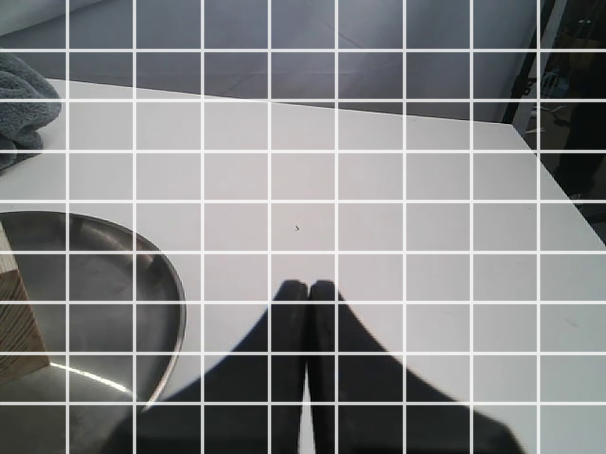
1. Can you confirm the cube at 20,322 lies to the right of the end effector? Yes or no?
No.
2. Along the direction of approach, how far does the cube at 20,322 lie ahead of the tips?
Approximately 12.5 centimeters.
